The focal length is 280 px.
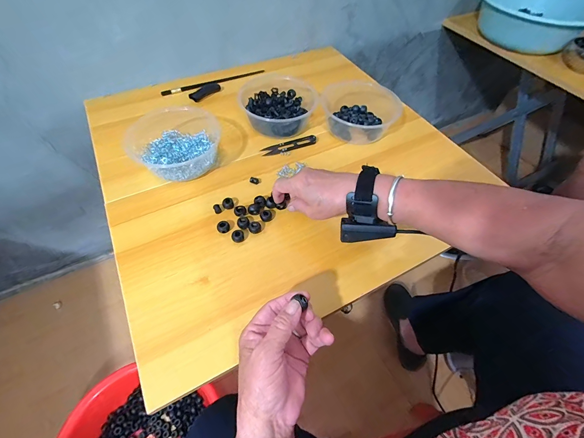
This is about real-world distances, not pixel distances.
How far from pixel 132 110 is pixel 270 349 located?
531 mm

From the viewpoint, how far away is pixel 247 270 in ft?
1.211

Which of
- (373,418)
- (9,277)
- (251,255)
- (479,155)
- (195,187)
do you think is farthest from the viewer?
(479,155)

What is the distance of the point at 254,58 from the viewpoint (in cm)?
63.4

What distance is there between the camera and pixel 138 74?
22.81 inches

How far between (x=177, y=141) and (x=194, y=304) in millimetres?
278

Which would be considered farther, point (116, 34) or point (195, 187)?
point (116, 34)

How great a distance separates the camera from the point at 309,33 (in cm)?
64.6

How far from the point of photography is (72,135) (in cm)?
57.8

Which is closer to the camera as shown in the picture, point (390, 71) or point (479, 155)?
point (390, 71)

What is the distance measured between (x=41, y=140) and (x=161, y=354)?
1.777ft

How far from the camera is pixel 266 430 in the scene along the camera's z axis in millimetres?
223

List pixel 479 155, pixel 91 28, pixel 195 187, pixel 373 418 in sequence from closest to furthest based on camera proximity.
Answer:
pixel 195 187 → pixel 91 28 → pixel 373 418 → pixel 479 155

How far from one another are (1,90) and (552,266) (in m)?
0.808

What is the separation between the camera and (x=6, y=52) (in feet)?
1.506

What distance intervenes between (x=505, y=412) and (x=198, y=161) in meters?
0.453

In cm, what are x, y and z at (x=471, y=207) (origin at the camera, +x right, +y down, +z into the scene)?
(17.4, -1.1, 27.5)

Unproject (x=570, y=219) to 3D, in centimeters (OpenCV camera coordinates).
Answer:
(23.7, 0.1, 24.0)

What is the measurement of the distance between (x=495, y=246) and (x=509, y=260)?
0.019 m

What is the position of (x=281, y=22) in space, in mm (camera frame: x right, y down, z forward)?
(-22, -414, 596)

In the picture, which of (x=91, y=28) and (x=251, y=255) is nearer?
(x=251, y=255)

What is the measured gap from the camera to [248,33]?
1.957 ft

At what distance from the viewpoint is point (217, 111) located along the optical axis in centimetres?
54.5
